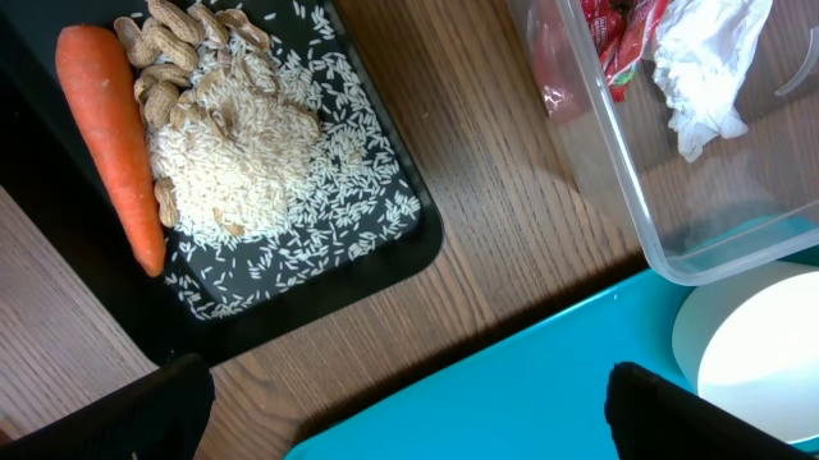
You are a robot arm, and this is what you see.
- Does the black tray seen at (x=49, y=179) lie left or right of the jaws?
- Left.
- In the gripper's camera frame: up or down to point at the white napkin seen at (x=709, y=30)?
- Up.
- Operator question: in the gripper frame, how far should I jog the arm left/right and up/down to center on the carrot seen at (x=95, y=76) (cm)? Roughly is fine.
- Left 15 centimetres, up 5 centimetres.
